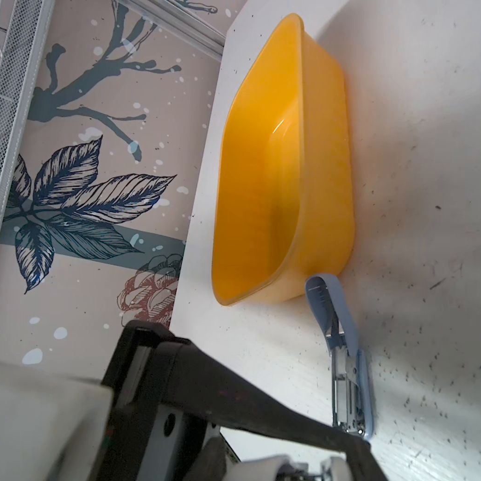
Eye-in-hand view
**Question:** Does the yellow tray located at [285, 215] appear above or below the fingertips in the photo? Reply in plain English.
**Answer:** In the photo, the yellow tray located at [285, 215] is above the fingertips.

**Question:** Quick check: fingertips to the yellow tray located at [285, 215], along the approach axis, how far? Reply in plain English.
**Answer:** Projected onto the approach axis, the distance from the fingertips to the yellow tray comes to 28.2cm.

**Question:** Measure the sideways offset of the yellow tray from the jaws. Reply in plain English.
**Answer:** The TCP must translate sideways to align with the yellow tray, by 0.4cm to the right.

